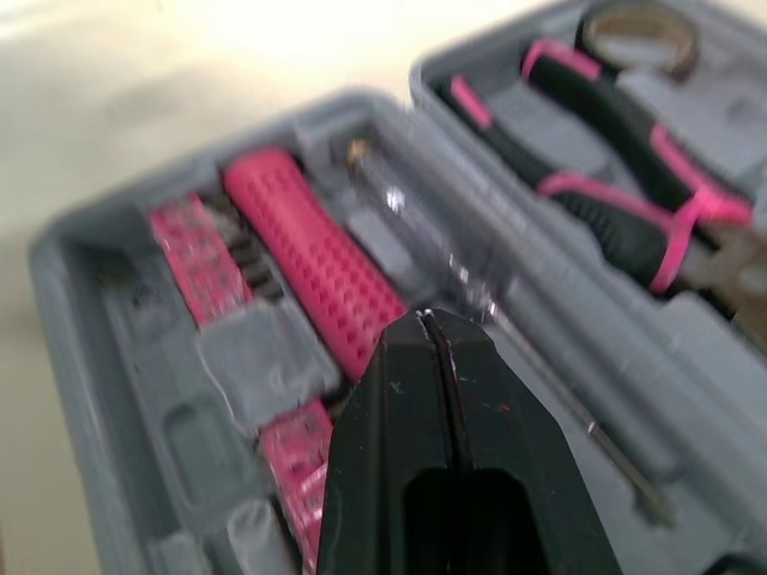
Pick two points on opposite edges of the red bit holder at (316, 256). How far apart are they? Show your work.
Real size ≈ 2.1 cm
Endpoints: (286, 277), (347, 236)
Apparent size = √((347 − 286)² + (277 − 236)²) = 73 px
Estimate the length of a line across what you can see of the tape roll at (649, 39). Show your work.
Real size ≈ 4.4 cm
Endpoints: (577, 32), (698, 44)
Apparent size = √((698 − 577)² + (44 − 32)²) = 122 px
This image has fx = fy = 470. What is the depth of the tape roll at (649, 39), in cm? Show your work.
Depth = focal length × real size / apparent size = 470 × 4.4 / 122 = 17.0 cm
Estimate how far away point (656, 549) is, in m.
0.093
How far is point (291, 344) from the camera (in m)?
0.120
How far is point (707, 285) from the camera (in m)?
0.118
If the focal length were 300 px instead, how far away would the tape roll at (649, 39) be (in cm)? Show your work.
Depth = focal length × real size / apparent size = 300 × 4.4 / 122 = 10.8 cm
